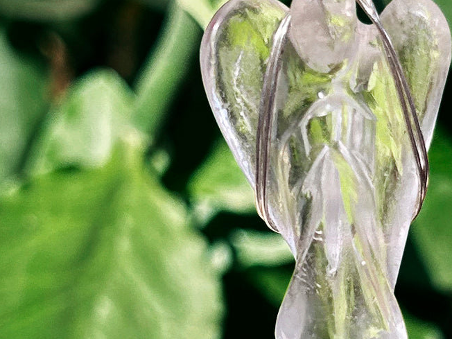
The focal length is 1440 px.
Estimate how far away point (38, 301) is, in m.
0.143
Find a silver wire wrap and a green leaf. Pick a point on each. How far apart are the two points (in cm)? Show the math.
Silver wire wrap: pixel (273, 92), depth ~ 12.2 cm
Green leaf: pixel (79, 329), depth ~ 14.1 cm
Offset in the image plane ~ 3.0 cm
Depth offset = 14.1 - 12.2 = 1.9 cm
Straight-line distance = sqrt(offset in the image plane**2 + depth offset**2) = sqrt(3.0**2 + 1.9**2) = 3.6 cm
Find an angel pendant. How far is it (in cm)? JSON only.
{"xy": [330, 145], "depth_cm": 12.5}
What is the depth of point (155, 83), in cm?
15.3
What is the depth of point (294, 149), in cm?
12.5
